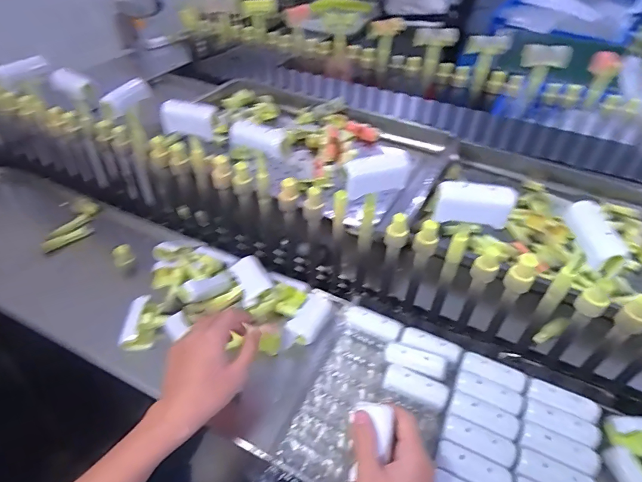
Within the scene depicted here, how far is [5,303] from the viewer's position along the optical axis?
576 millimetres

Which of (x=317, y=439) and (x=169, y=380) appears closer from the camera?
(x=169, y=380)

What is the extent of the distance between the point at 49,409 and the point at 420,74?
1110 millimetres

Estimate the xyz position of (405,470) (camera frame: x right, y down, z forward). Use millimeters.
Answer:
(77, 210, 374)

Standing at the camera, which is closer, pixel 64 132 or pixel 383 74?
pixel 64 132

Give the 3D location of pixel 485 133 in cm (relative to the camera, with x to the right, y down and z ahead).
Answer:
(40.7, -26.6, 101.1)

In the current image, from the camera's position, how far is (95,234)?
0.70 m

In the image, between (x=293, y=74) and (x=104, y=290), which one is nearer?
(x=104, y=290)

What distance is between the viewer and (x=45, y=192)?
76.6 cm

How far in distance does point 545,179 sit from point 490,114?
0.21 metres

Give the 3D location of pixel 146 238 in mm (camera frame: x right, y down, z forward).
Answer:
(-290, -4, 681)

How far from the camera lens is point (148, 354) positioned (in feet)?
1.78

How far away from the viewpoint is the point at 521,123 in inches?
38.58

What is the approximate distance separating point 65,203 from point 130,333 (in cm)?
36.4

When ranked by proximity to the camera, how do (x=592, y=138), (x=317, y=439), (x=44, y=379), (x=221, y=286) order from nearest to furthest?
(x=317, y=439) < (x=221, y=286) < (x=44, y=379) < (x=592, y=138)

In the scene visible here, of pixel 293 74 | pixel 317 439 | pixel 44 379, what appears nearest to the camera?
pixel 317 439

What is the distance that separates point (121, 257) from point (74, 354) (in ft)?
0.53

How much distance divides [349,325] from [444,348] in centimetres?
13.1

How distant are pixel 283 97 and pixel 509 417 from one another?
0.82 m

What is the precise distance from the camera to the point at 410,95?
44.49 inches

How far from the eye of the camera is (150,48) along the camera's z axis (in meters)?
1.35

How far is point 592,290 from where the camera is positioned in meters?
0.44

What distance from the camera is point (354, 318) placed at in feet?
1.90
